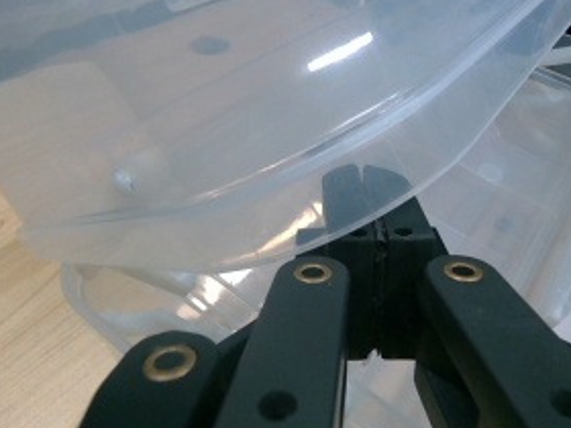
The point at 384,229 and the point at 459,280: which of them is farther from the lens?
the point at 384,229

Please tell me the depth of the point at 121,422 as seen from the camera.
5.1 cm

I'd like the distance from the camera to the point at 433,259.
7.9 cm

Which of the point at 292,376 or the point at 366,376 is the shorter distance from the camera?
the point at 292,376

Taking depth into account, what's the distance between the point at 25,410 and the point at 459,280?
26.9 cm

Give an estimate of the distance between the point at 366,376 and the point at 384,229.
20.4 cm

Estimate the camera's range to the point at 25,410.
25.6 cm

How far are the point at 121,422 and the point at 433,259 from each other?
5.5 cm

